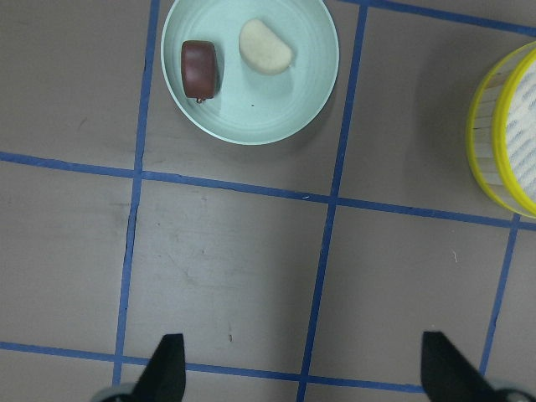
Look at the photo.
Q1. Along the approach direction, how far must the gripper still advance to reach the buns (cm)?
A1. About 30 centimetres

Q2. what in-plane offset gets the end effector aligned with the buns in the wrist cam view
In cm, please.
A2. Left by 2 centimetres, then up by 20 centimetres

